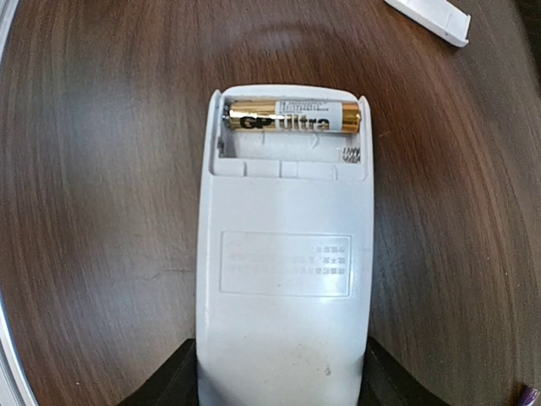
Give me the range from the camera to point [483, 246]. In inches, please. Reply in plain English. Along the camera's viewing axis, point [483, 246] is 4.0 in out.
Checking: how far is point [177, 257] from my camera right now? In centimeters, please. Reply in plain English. In camera coordinates, point [177, 257] has a depth of 9.8 cm.
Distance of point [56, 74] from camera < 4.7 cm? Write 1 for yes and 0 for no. 0
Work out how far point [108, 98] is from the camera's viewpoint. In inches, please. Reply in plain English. Point [108, 98] sits 4.1 in from the camera.
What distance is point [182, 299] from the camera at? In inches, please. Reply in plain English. Point [182, 299] lies at roughly 3.8 in from the camera.
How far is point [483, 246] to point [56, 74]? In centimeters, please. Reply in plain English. The estimated distance from point [56, 74] to point [483, 246] is 21.8 cm.
